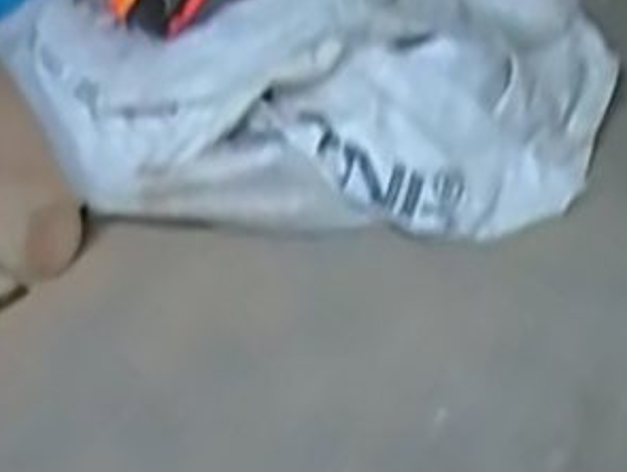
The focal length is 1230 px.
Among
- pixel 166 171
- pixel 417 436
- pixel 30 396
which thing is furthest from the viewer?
pixel 166 171

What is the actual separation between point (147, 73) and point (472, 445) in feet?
2.352

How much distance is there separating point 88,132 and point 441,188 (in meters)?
0.477

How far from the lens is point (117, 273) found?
1572 millimetres

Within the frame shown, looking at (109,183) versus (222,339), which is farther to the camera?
(109,183)

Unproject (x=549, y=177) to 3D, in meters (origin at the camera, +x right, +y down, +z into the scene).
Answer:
(0.313, -0.078, 1.620)

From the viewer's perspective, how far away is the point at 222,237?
1554 mm

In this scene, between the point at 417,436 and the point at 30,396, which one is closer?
the point at 417,436

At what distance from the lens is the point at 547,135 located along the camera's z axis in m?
1.690

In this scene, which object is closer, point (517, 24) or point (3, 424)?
point (3, 424)

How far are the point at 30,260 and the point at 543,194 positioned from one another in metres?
0.698

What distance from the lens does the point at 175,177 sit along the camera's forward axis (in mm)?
1563

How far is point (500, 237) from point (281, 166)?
29.8 centimetres

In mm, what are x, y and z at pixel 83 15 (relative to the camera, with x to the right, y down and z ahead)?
(-308, -296, 1661)

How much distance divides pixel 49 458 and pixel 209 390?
186mm

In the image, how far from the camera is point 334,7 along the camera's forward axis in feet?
5.064

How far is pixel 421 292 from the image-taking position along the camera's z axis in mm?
1489

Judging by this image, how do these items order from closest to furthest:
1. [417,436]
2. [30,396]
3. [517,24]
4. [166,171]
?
[417,436]
[30,396]
[166,171]
[517,24]

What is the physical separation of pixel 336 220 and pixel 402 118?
15.7 cm

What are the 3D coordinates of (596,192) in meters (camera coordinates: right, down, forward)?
(0.374, -0.058, 1.612)

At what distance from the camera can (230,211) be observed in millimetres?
1571

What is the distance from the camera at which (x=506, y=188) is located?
158.2cm

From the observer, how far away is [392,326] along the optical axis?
1.446 meters
